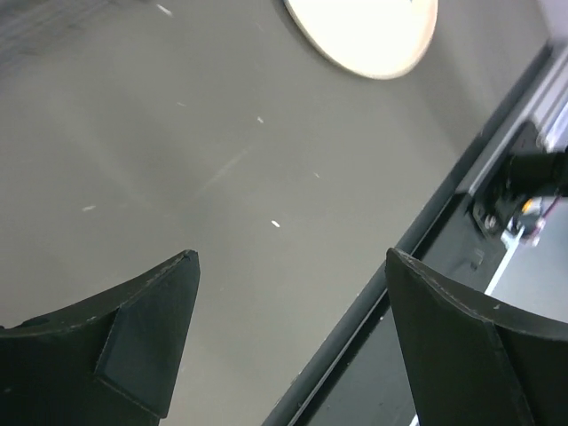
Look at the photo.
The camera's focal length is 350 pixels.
The point at (217,127) or the point at (153,396), farther from camera? Answer: The point at (217,127).
I need to know which of the point at (340,311) and the point at (527,276) is farther from the camera. Answer: The point at (527,276).
Please compare the point at (210,384) and the point at (353,390) and say which is nearer to the camera. Answer: The point at (210,384).
Could you work out the distance between the point at (467,98) and the point at (353,390)? In centimetres, please. A rough figure will do. Answer: 37 cm.
How far off is the point at (467,98) from whoever took this picture? In centimetres, please. A rough figure will do. Answer: 44 cm.
